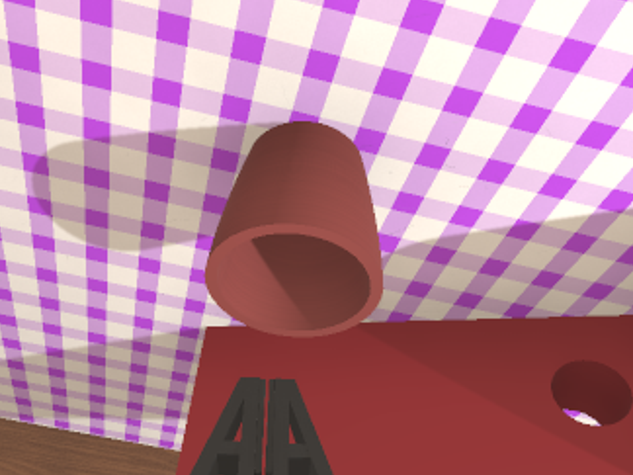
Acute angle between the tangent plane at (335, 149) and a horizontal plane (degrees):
81 deg
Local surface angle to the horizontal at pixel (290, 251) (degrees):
82 deg
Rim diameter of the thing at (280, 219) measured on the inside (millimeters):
43 mm
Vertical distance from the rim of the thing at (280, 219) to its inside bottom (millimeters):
46 mm
